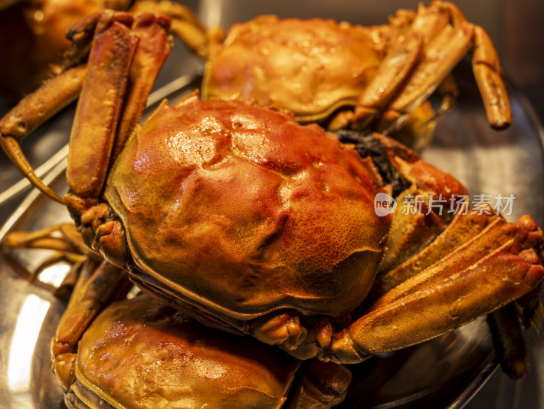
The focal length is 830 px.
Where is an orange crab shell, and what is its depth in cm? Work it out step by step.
Position in the image: (248, 209)
Edges: (117, 163), (381, 253)
Apparent size = √((381 - 117)² + (253 - 163)²) = 279 px
Real size ≈ 6.6 cm
Depth = focal length × real size / apparent size = 830 × 6.6 / 279 = 19.6 cm
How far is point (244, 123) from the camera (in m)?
0.21
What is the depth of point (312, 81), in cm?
25.7
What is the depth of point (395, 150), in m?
0.23
